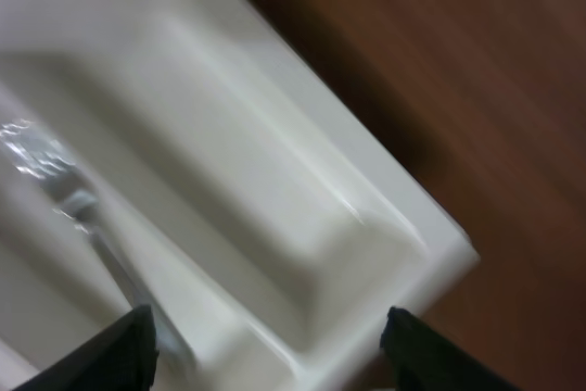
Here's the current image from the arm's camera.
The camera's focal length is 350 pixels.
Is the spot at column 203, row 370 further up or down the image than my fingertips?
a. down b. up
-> a.
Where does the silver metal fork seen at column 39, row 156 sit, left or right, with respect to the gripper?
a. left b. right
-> a.
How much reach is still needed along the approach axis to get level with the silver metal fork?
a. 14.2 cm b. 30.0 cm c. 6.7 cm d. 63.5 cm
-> a.
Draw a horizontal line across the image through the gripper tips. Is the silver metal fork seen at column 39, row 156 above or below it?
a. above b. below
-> a.
